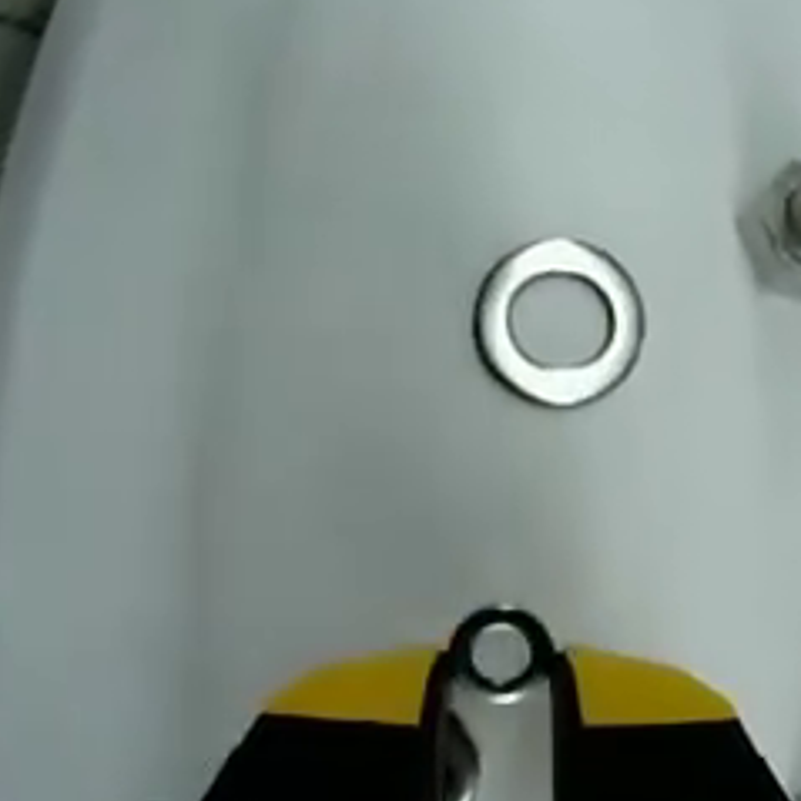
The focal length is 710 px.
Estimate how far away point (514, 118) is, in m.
0.159
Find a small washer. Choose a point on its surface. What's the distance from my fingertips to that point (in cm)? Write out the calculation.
Where the fingertips would meet: pixel (490, 668), depth ≈ 12.5 cm
Small washer: pixel (558, 259), depth ≈ 15.0 cm
Forward = object depth - fingertip depth = 15.0 - 12.5 = 2.5 cm
Right of the fingertips ≈ 1.5 cm
Down from the fingertips ≈ -7.9 cm
Total distance = √(forward² + right² + down²) = √(2.5² + 1.5² + (-7.9)²) = 8.4 cm
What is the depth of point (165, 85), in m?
0.163
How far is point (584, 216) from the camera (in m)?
0.153
